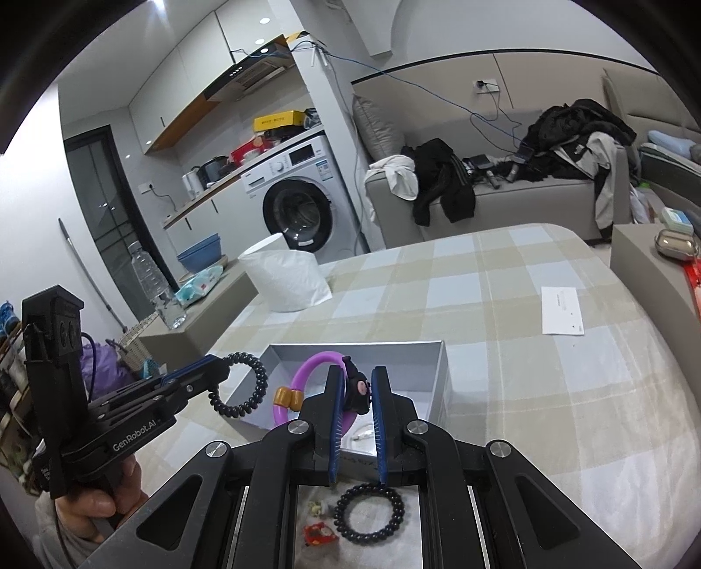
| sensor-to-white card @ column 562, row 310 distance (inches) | 9.5 |
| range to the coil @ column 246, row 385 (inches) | 9.4 |
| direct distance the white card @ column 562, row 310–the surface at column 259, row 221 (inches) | 68.3 |
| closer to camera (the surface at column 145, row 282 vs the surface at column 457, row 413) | surface at column 457, row 413 |
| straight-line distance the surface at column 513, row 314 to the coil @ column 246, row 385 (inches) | 11.6 |
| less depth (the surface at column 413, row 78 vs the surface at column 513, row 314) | surface at column 513, row 314 |
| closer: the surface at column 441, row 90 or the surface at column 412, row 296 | surface at column 412, row 296 |
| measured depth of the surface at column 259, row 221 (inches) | 64.2 |
